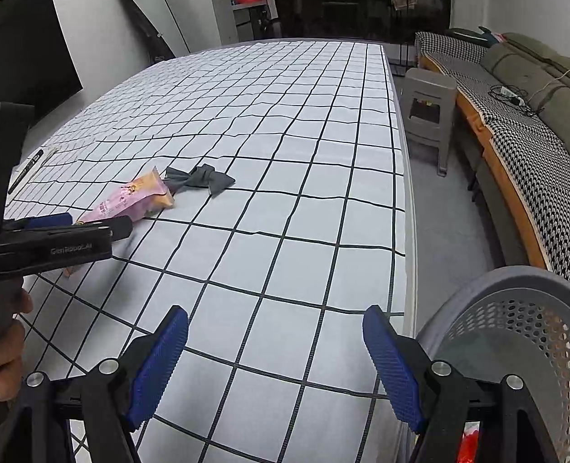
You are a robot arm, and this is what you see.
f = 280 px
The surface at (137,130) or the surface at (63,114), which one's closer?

the surface at (137,130)

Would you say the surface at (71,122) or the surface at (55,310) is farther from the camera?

the surface at (71,122)

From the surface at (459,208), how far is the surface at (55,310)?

148.6 cm

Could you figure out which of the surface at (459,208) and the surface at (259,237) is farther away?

the surface at (459,208)

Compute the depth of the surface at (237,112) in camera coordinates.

35.9 cm

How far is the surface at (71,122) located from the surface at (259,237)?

75.3 cm

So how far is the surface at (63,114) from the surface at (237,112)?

153.9 cm

